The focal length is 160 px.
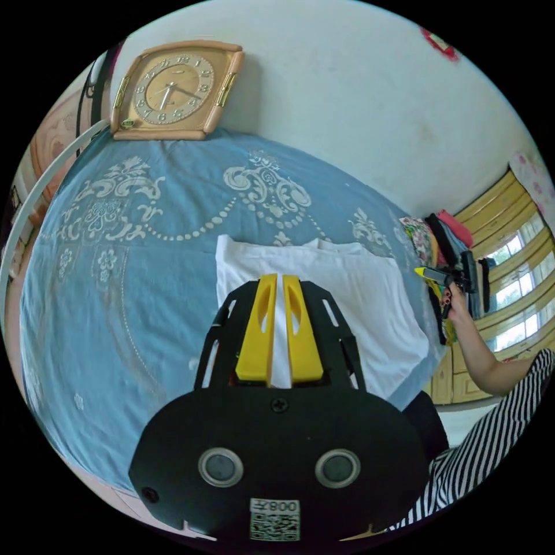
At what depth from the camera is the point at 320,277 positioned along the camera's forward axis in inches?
15.35

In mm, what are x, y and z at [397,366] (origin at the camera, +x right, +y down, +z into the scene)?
(369, 266, 390)

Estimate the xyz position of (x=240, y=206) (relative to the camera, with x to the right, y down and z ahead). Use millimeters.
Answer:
(-98, -187, 371)

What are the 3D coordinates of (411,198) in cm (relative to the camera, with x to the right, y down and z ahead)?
(110.9, -70.6, 98.1)

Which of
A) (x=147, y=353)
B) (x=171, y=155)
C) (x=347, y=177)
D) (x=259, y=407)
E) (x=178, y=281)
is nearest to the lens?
(x=259, y=407)

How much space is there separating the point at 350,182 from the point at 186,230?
84.1 cm

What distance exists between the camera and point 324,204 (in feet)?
1.736

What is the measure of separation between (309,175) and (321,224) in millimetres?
272

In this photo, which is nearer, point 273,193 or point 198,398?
point 198,398

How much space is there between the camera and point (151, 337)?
0.661 feet

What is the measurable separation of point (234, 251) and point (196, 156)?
380mm

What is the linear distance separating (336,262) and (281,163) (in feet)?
1.444

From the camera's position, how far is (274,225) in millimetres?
391

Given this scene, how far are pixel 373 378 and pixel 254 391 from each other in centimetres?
43.8

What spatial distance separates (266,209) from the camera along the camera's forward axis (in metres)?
0.403

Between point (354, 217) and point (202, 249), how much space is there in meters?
0.580

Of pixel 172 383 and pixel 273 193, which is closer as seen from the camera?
pixel 172 383

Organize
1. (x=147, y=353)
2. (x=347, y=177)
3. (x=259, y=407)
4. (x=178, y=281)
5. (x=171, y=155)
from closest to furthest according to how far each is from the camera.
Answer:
1. (x=259, y=407)
2. (x=147, y=353)
3. (x=178, y=281)
4. (x=171, y=155)
5. (x=347, y=177)

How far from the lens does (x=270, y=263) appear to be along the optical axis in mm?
336

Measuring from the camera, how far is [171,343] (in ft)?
0.701

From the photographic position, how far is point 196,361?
0.722 feet

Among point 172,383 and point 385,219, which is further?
point 385,219

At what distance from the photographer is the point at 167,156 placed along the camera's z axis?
0.327 m
